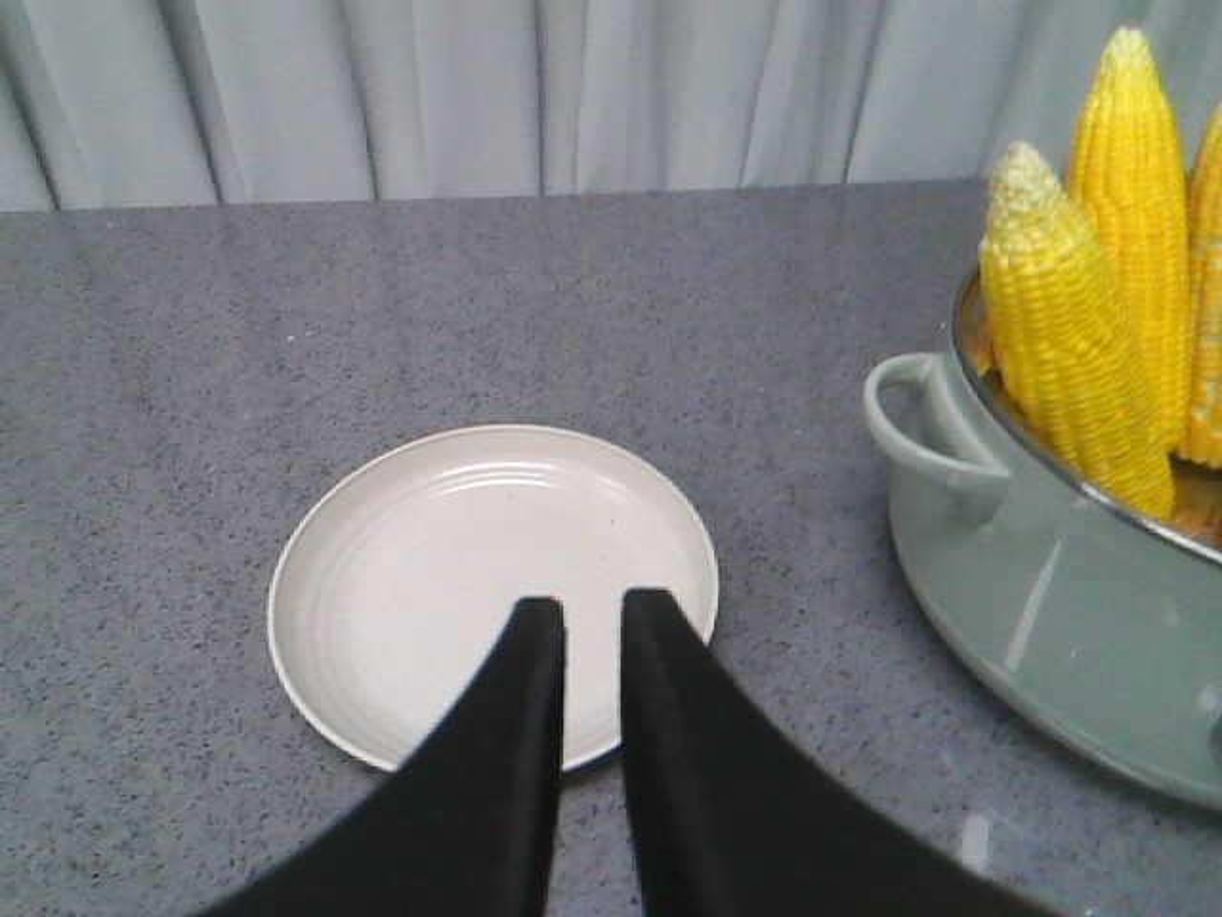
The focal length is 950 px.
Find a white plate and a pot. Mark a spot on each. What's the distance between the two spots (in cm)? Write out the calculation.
White plate: pixel (401, 577), depth ≈ 44.3 cm
Pot: pixel (1079, 606), depth ≈ 32.2 cm
Offset across the image ≈ 25.3 cm
Depth offset = 44.3 − 32.2 = 12.1 cm
Total distance = √(offset across the image² + depth offset²) = √(25.3² + 12.1²) = 28.0 cm
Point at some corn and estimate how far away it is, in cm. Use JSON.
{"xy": [1058, 316], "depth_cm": 32.4}
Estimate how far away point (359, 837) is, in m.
0.068
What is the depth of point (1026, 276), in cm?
32.1
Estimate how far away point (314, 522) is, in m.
0.446
